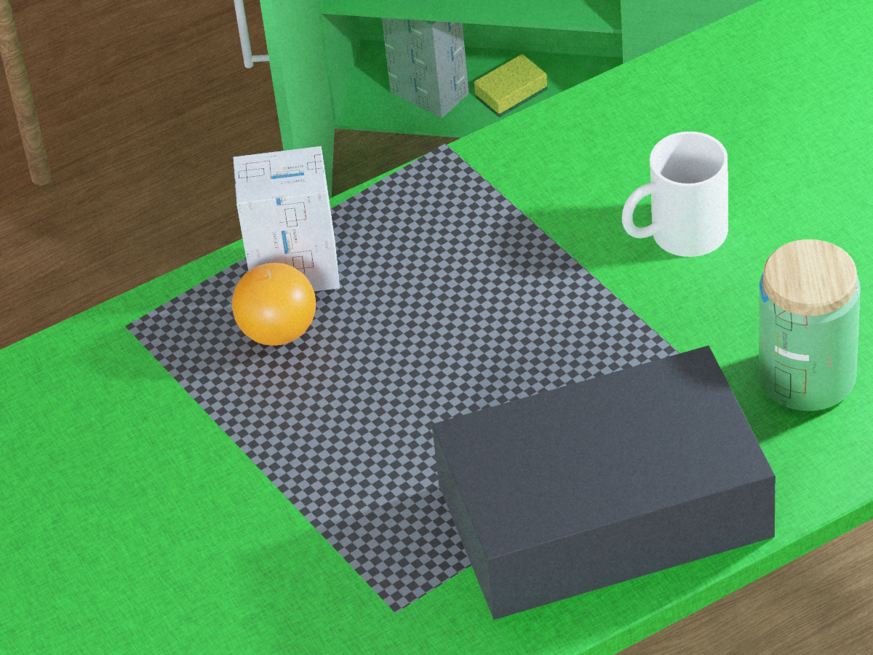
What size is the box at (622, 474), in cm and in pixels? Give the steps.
True size ≈ 27.1 cm
Edge pixels: (455, 524), (754, 435)
Size in pixels = sqrt((754 - 455)^2 + (524 - 435)^2) = 312 px
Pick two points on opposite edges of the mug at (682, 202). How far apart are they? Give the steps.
True size ≈ 11.6 cm
Edge pixels: (663, 248), (712, 136)
Size in pixels = sqrt((712 - 663)^2 + (248 - 136)^2) = 122 px
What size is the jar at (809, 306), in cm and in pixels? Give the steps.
True size ≈ 15.8 cm
Edge pixels: (809, 239), (809, 410)
Size in pixels = 410 - 239 = 171 px
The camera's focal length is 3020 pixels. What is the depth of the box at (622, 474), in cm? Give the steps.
Depth = focal length * true size / size in pixels = 3020 * 27.1 / 312 = 262.3 cm
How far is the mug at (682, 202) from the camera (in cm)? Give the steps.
Depth = focal length * true size / size in pixels = 3020 * 11.6 / 122 = 287.1 cm
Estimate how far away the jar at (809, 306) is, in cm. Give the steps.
Depth = focal length * true size / size in pixels = 3020 * 15.8 / 171 = 279.0 cm
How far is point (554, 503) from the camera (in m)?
2.565
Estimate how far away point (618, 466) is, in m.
2.587
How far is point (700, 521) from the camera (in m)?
2.582
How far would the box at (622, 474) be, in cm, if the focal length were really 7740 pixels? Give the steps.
Depth = focal length * true size / size in pixels = 7740 * 27.1 / 312 = 672.3 cm
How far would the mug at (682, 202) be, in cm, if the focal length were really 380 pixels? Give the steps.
Depth = focal length * true size / size in pixels = 380 * 11.6 / 122 = 36.1 cm
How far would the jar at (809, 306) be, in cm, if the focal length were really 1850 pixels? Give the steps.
Depth = focal length * true size / size in pixels = 1850 * 15.8 / 171 = 170.9 cm
